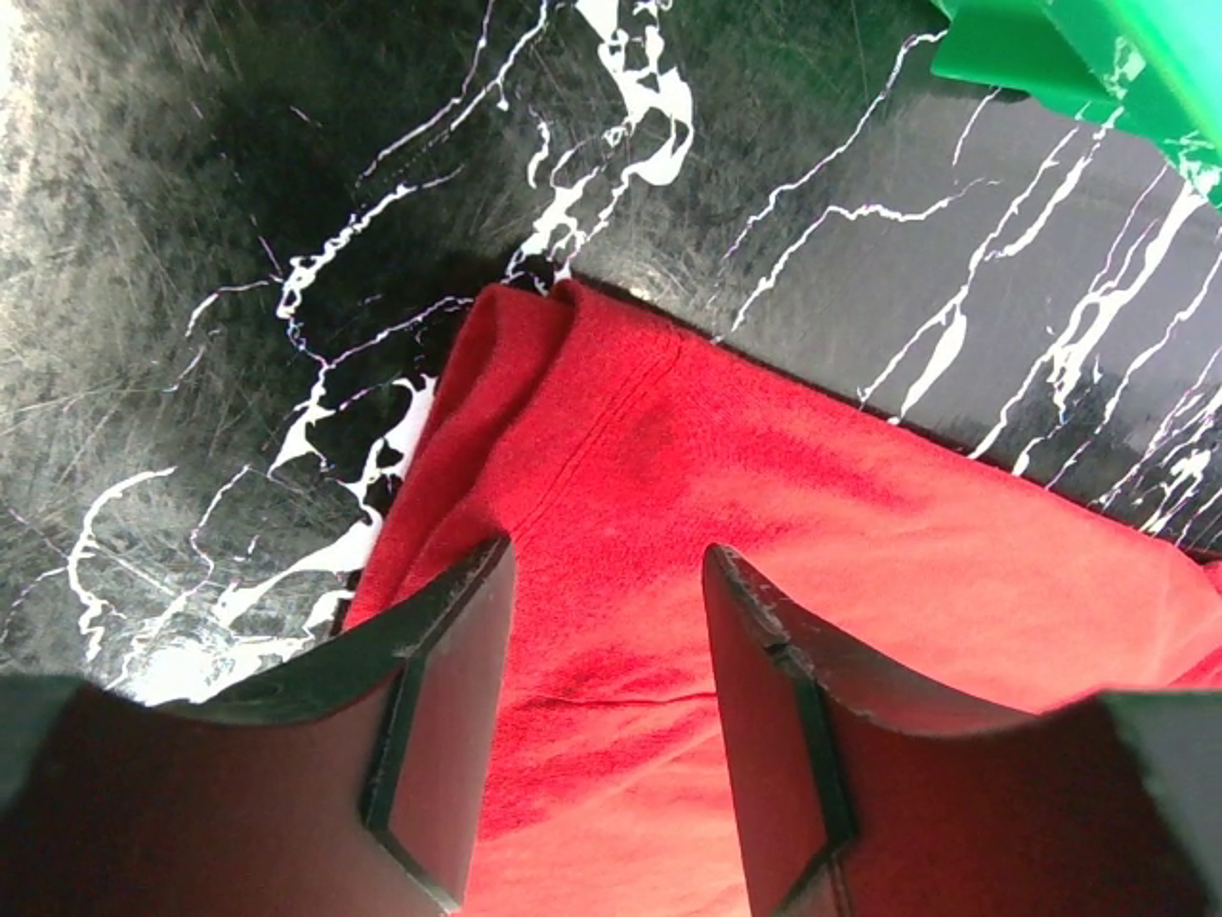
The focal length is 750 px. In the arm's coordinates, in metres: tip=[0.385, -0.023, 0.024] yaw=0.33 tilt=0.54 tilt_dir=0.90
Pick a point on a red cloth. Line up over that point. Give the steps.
Red cloth: at (596, 434)
Going straight down, the gripper lands at: (582, 531)
Gap right in the image ≈ 0.004 m
Gap up in the image ≈ 0.023 m
Image right, in the arm's axes = (cos(yaw), sin(yaw)) = (cos(0.33), sin(0.33)) = (0.946, 0.324)
Image up, in the arm's axes = (-sin(yaw), cos(yaw)) = (-0.324, 0.946)
Move = gap right * image right + gap up * image up = 0.004 * (0.946, 0.324) + 0.023 * (-0.324, 0.946) = (-0.004, 0.023) m
Goal = tip + move = (0.385, -0.023) + (-0.004, 0.023) = (0.381, 0.000) m
Length of the move = sqrt((-0.004)^2 + 0.023^2) = 0.023 m
Lined up before the move (within 0.02 m)? 0.023 >= 0.02, so no
